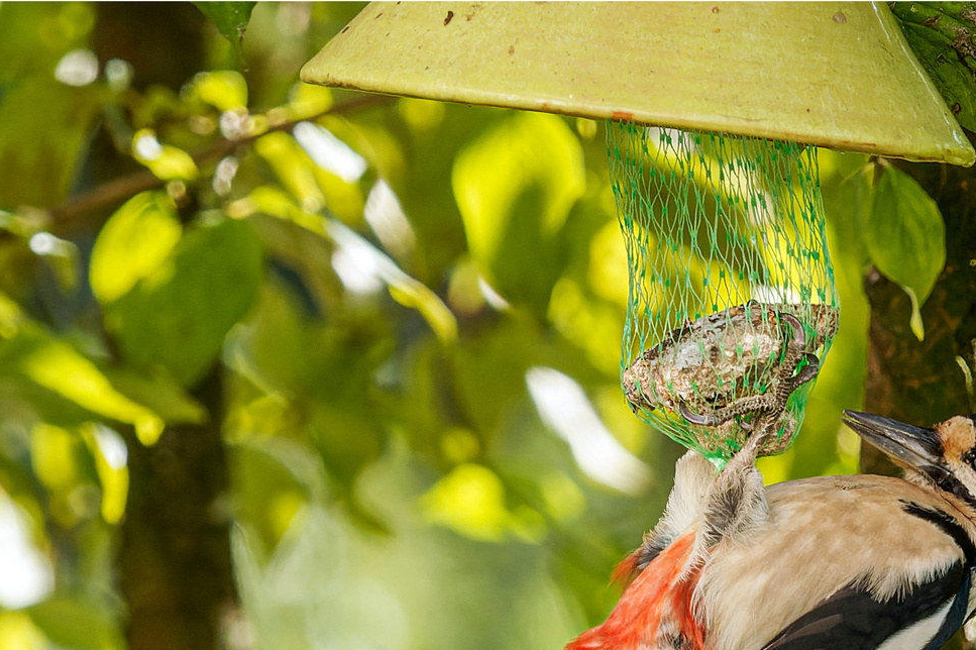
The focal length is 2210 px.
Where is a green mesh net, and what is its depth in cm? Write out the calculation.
Position in the image: (721, 285)
Edges: (705, 134), (734, 454)
Span in pixels = √((734 - 705)² + (454 - 134)²) = 321 px
Real span ≈ 7.3 cm
Depth = focal length × real span / span in pixels = 2210 × 7.3 / 321 = 50.3 cm
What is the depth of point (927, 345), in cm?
52.4
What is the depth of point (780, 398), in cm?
48.8
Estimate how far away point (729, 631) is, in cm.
49.9
